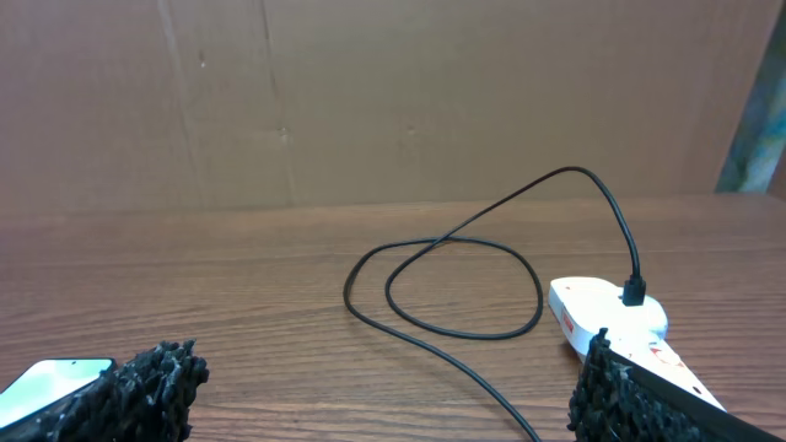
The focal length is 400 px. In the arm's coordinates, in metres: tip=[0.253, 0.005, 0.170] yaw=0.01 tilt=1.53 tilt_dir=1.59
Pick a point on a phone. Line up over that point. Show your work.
Phone: pixel (55, 378)
Where the gripper would land: below the image
Gap right in the image ≈ -0.284 m
Gap up in the image ≈ 0.158 m
Image right, in the arm's axes = (cos(yaw), sin(yaw)) = (cos(0.01), sin(0.01)) = (1.000, 0.010)
Image up, in the arm's axes = (-sin(yaw), cos(yaw)) = (-0.010, 1.000)
Move = gap right × image right + gap up × image up = -0.284 × (1.000, 0.010) + 0.158 × (-0.010, 1.000) = (-0.286, 0.155) m
New position = tip + move = (0.253, 0.005) + (-0.286, 0.155) = (-0.033, 0.160) m
Distance to move = √((-0.286)² + 0.155²) = 0.325 m
Lined up before the move (within 0.02 m)? 0.325 ≥ 0.02, so no
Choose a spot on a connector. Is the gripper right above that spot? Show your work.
Connector: pixel (634, 290)
Where the gripper would land: below the image
Gap right in the image ≈ 0.174 m
Gap up in the image ≈ 0.169 m
Image right, in the arm's axes = (cos(yaw), sin(yaw)) = (cos(0.01), sin(0.01)) = (1.000, 0.010)
Image up, in the arm's axes = (-sin(yaw), cos(yaw)) = (-0.010, 1.000)
Move = gap right × image right + gap up × image up = 0.174 × (1.000, 0.010) + 0.169 × (-0.010, 1.000) = (0.172, 0.171) m
New position = tip + move = (0.253, 0.005) + (0.172, 0.171) = (0.425, 0.176) m
Distance to move = √(0.172² + 0.171²) = 0.243 m
Lined up (within 0.02 m)? 0.243 ≥ 0.02, so no
